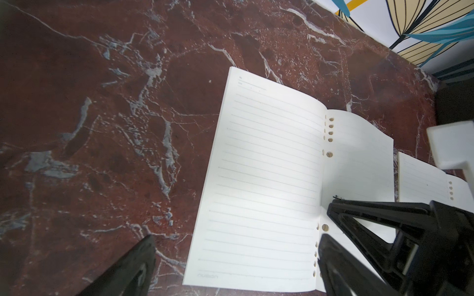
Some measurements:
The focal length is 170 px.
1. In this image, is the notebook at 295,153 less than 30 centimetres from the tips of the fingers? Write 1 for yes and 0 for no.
1
